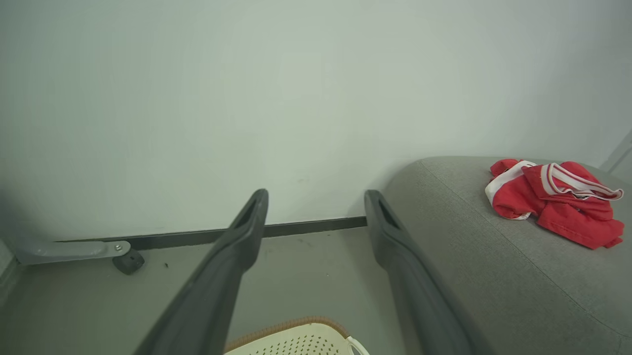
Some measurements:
Depth reading at the spot at column 562, row 63 in cm? 66.8
How far does the camera sit from the spot at column 70, row 124 in cm? 37.8
How far away from the viewer does the spot at column 395, row 11 sit in cm? 44.5
What's the distance to the spot at column 456, row 230 from the camera position in cm? 49.5
What distance separates the spot at column 327, row 200 from the camera in cm? 70.8
